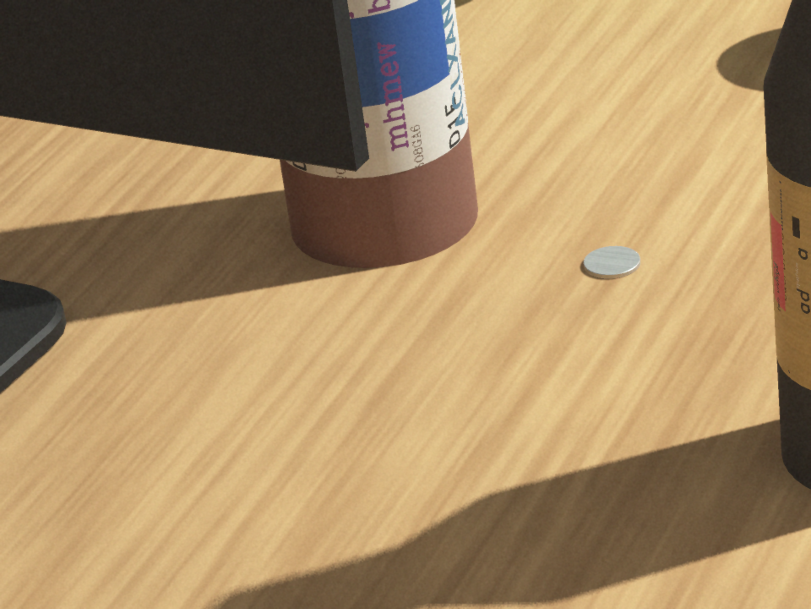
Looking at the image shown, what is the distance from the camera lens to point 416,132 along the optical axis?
3.207 ft

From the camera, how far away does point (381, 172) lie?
98.1 cm

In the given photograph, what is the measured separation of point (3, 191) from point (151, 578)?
298mm

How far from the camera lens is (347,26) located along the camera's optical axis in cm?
75.5

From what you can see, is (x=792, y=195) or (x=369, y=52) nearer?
(x=792, y=195)

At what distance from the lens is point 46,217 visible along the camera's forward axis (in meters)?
1.070

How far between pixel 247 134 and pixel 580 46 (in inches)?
15.32

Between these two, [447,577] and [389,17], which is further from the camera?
[389,17]

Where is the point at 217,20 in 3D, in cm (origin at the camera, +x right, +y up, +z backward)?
(-5.6, 8.5, -77.0)

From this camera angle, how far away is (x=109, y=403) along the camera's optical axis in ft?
3.086

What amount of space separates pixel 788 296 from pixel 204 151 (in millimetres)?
363

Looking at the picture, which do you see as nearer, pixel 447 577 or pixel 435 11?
pixel 447 577

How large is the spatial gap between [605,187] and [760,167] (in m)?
0.063

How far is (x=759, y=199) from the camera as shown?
101.4 cm

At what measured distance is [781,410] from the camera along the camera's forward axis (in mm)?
848

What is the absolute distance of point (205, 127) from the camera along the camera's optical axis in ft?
2.606

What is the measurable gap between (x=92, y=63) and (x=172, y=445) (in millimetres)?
166

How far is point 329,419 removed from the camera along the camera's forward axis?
91.4 centimetres

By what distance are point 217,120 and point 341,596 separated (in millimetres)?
159

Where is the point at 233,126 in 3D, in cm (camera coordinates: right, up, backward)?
(-5.3, 5.5, -78.9)

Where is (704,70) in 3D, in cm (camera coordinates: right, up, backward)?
(13.0, 10.1, -111.5)
